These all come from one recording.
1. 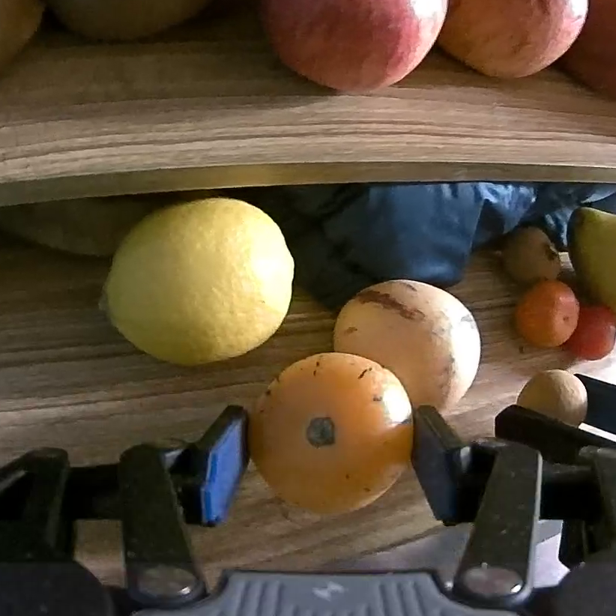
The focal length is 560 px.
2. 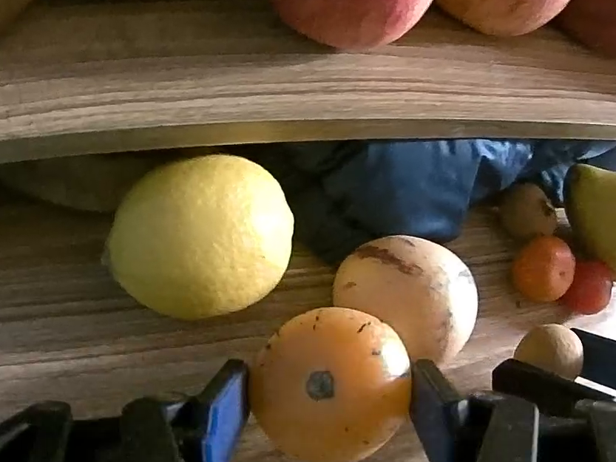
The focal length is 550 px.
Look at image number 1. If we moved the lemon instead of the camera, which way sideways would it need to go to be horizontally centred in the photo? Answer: right
